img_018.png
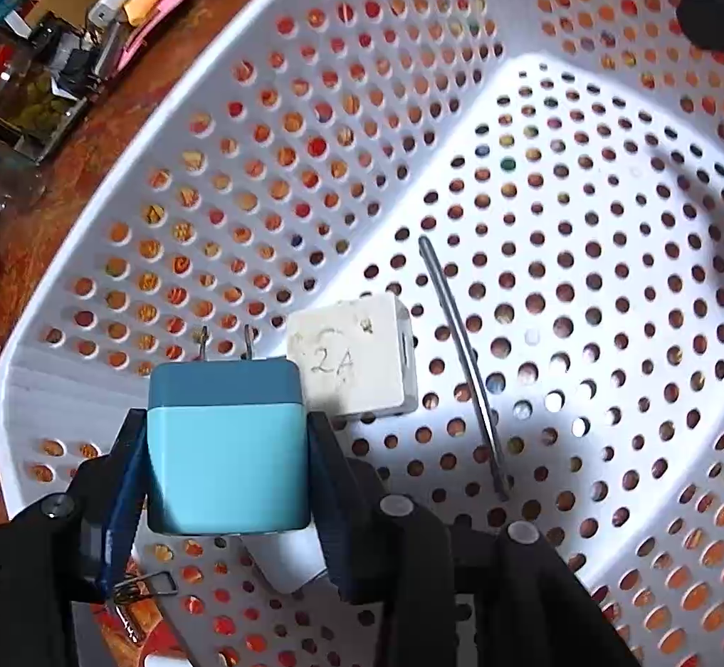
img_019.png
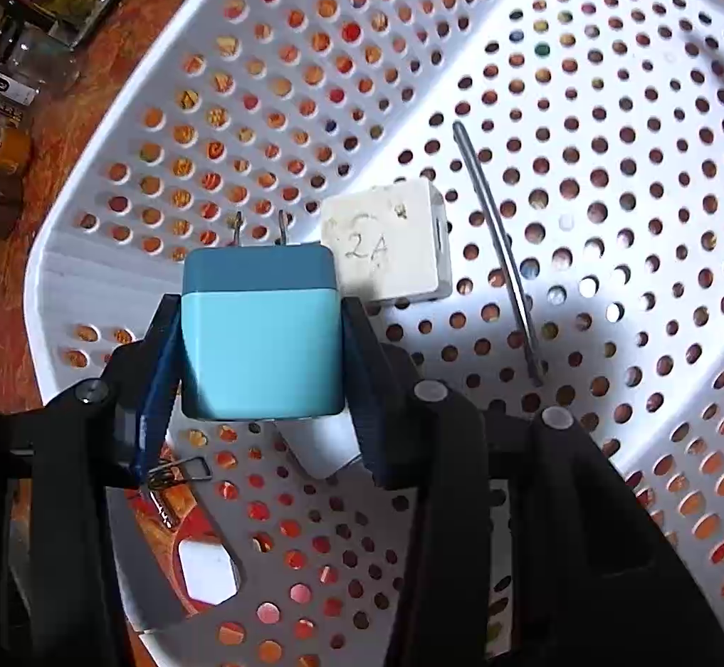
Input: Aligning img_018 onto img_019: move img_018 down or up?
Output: Up.
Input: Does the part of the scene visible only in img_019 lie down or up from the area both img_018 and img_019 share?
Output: Down.
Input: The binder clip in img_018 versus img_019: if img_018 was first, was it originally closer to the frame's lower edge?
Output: Yes.
